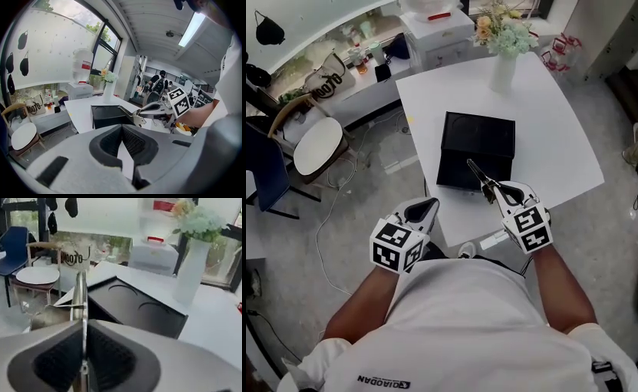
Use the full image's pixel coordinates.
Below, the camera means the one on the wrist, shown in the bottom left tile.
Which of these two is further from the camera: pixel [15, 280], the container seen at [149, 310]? I'd go with pixel [15, 280].
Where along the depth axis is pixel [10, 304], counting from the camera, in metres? Estimated at 1.092 metres.
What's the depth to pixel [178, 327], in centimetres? The depth is 30.2 centimetres.
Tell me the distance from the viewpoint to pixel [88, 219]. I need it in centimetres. Somewhere near 123.7 centimetres.
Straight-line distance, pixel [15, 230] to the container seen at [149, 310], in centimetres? About 163.4 centimetres apart.
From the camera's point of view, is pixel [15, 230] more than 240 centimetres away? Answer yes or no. no
